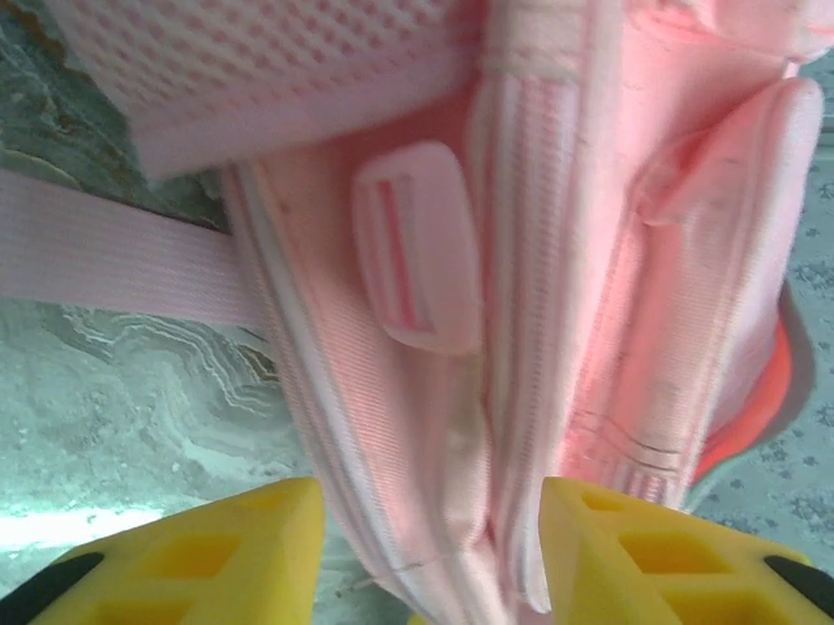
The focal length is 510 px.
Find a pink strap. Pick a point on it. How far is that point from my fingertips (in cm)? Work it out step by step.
Where the fingertips would meet: pixel (430, 505), depth ≈ 9.3 cm
Pink strap: pixel (73, 248), depth ≈ 11.7 cm
Forward = object depth - fingertip depth = 11.7 - 9.3 = 2.4 cm
Right of the fingertips ≈ -8.2 cm
Down from the fingertips ≈ -5.0 cm
Straight-line distance = sqrt(forward^2 + right^2 + down^2) = sqrt(2.4^2 + (-8.2)^2 + (-5.0)^2) = 9.9 cm
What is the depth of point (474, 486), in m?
0.12
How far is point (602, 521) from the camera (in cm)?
7.2
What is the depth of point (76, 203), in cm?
11.5
